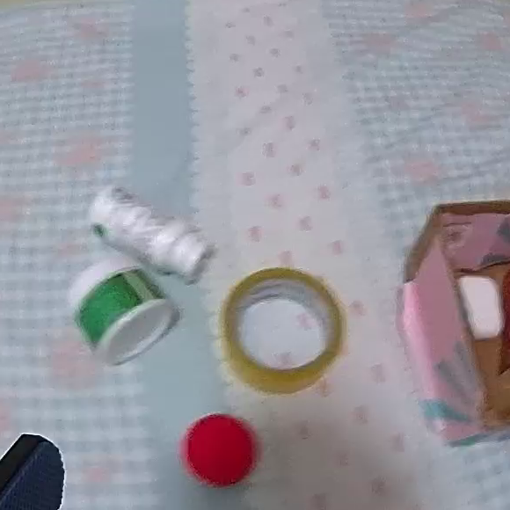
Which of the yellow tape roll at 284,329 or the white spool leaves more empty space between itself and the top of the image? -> The yellow tape roll
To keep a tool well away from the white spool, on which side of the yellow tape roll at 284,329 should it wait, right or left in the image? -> Right
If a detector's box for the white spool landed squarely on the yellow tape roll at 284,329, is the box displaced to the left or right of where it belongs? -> Right
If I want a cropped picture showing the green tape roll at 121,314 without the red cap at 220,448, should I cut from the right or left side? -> Right
